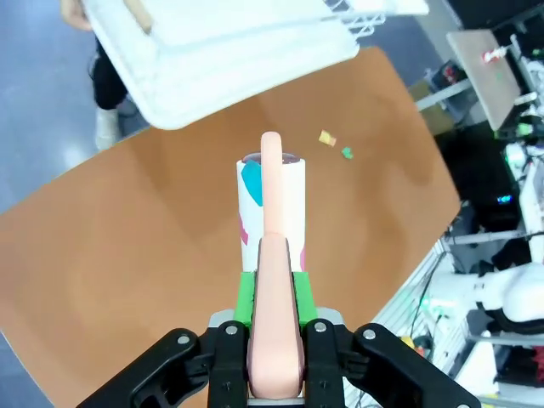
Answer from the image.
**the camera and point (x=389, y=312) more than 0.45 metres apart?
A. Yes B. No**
A

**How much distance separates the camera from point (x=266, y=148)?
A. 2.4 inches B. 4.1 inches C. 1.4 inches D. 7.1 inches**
D

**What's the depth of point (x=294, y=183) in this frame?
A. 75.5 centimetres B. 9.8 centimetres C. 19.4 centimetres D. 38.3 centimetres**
C

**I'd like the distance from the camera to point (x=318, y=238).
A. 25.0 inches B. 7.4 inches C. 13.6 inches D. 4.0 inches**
A

